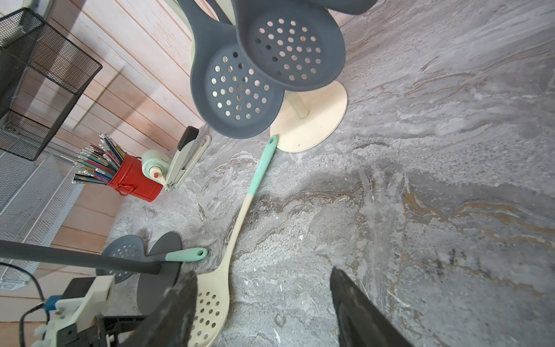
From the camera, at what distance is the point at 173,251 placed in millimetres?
386

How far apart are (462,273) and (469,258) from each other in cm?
1.2

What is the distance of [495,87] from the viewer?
7.45 inches

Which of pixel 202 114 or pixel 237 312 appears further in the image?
pixel 237 312

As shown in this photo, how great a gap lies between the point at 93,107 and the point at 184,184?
1.255ft

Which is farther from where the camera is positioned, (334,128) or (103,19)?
(103,19)

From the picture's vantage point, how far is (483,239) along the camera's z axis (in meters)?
0.150

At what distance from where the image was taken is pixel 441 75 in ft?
0.741

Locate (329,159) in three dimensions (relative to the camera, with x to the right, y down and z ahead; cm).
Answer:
(8.8, -1.5, 26.8)

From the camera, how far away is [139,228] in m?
0.551

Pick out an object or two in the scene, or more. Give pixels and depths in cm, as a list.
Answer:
- skimmer (210, 303): 27.3 cm

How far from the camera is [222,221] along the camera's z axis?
0.348 m

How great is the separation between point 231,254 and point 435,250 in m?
0.238

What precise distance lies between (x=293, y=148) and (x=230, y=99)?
13.4 centimetres

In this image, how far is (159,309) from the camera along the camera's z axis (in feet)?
0.231

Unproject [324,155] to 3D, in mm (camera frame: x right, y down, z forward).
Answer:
(83, -21, 275)

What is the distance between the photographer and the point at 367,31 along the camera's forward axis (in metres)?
0.338

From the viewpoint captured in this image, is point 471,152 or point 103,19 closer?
point 471,152
